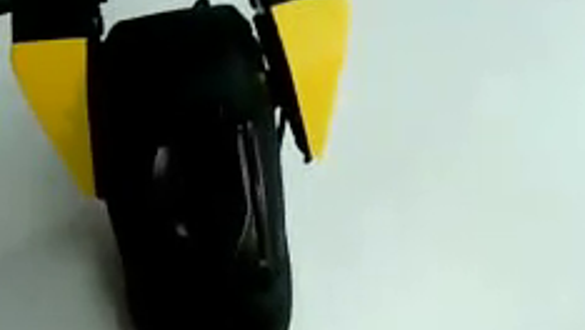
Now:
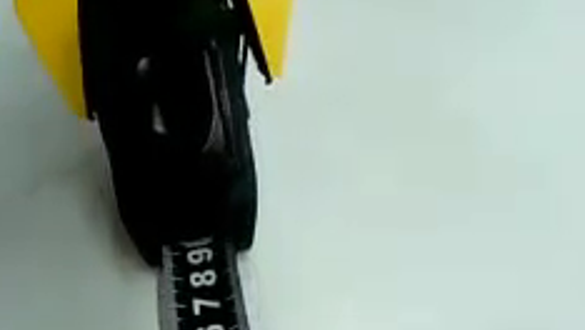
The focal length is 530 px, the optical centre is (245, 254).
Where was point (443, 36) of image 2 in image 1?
[475, 85]
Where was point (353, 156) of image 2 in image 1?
[381, 226]
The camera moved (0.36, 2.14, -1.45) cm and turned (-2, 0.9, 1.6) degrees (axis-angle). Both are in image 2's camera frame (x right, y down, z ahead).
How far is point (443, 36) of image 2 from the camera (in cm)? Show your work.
In image 1: (475, 85)
Lens distortion: too large to triangulate
Depth ≈ 26.9 cm
